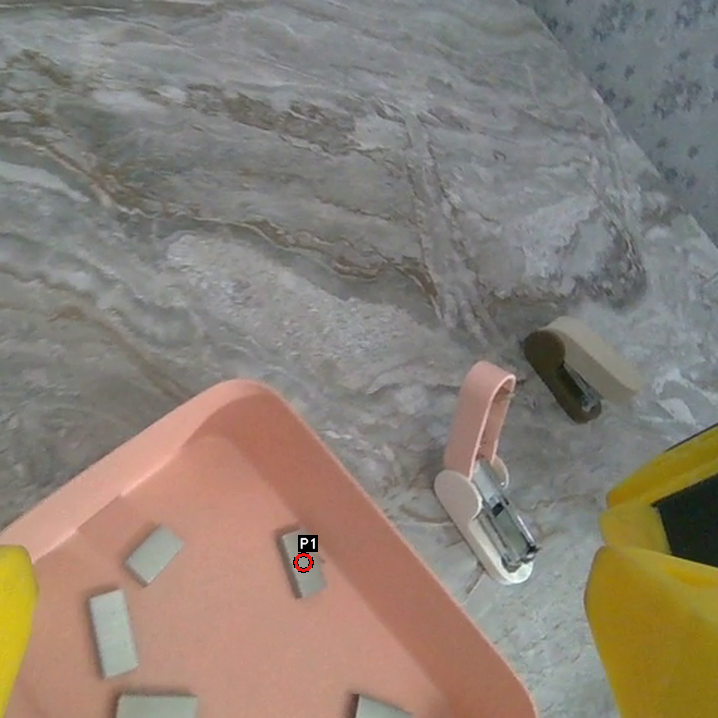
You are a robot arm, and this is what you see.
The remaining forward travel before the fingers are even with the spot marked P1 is 11.4 cm.
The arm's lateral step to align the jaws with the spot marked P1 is 0.2 cm left.
